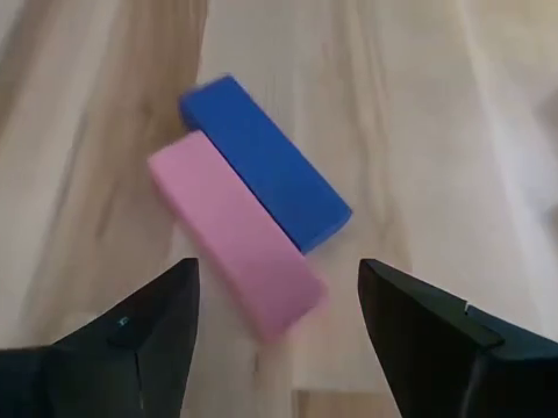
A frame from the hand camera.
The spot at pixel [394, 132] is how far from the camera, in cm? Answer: The spot at pixel [394, 132] has a depth from the camera of 17.1 centimetres.
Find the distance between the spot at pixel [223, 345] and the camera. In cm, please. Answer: The camera is separated from the spot at pixel [223, 345] by 12.1 centimetres.
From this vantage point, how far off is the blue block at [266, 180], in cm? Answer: The blue block at [266, 180] is at a depth of 13.3 centimetres.
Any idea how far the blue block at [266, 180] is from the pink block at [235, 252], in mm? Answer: In the real scene, the blue block at [266, 180] and the pink block at [235, 252] are separated by 29 millimetres, point to point.
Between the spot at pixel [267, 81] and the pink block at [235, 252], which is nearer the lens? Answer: In the depth comparison of the pink block at [235, 252] and the spot at pixel [267, 81], the closer one is the pink block at [235, 252].
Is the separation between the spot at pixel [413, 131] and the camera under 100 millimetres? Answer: Nope
